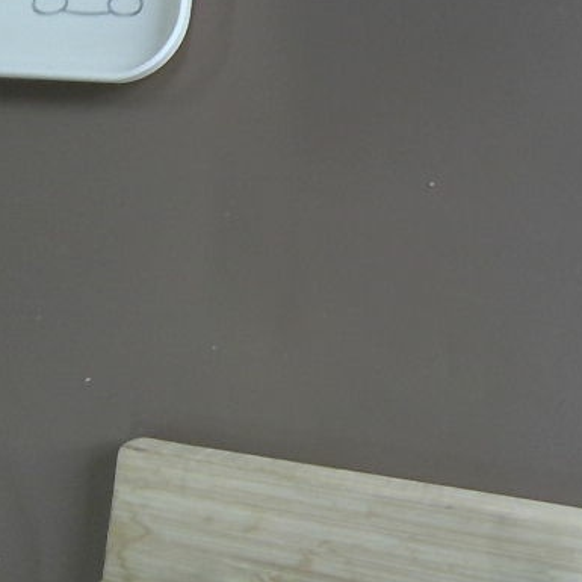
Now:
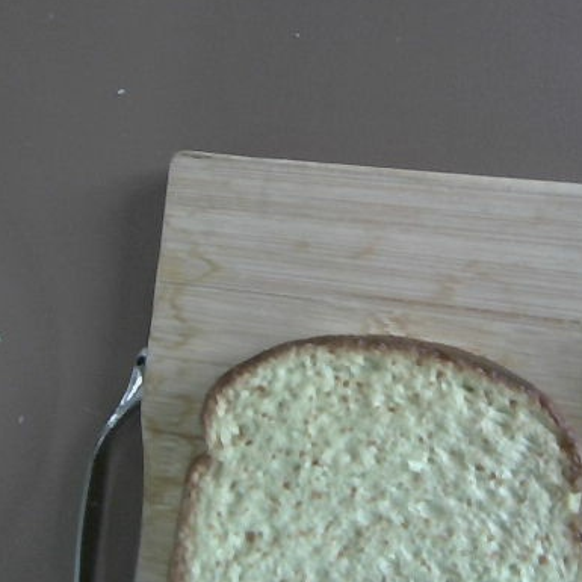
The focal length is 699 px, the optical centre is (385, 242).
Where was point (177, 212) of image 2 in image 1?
[123, 488]
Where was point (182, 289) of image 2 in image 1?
[125, 545]
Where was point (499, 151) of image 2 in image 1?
[354, 445]
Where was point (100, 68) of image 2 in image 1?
[73, 360]
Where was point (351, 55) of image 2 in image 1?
[252, 365]
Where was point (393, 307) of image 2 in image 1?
[271, 570]
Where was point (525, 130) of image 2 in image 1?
[372, 431]
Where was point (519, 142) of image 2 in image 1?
[368, 439]
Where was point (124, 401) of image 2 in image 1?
out of view
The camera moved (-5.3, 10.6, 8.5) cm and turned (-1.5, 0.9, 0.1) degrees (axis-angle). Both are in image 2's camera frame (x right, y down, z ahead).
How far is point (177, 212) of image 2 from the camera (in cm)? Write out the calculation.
Match in image 1: (123, 488)
Lens distortion: small
Corrected for the turn = (123, 488) rotated by (1.5, -0.9, -0.1) degrees = (113, 469)
Disparity in y = 469 - 212 = 257 px
Pixels from centre = 469 - 242 = 227 px
Depth = (focal length · move down - pixels from centre · move ahead) / disparity = (699 · 10.6 - 227 · 8.5) / 257 = (7409.4 - 1929.5) / 257 = 5479.9 / 257 = 21.3 cm
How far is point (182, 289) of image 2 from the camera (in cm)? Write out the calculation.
Match in image 1: (125, 545)
Lens distortion: small
Corrected for the turn = (125, 545) rotated by (1.5, -0.9, -0.1) degrees = (116, 526)
Disparity in y = 526 - 289 = 237 px
Pixels from centre = 526 - 242 = 284 px
Depth = (focal length · move down - pixels from centre · move ahead) / disparity = (699 · 10.6 - 284 · 8.5) / 237 = (7409.4 - 2414) / 237 = 4995.4 / 237 = 21.1 cm
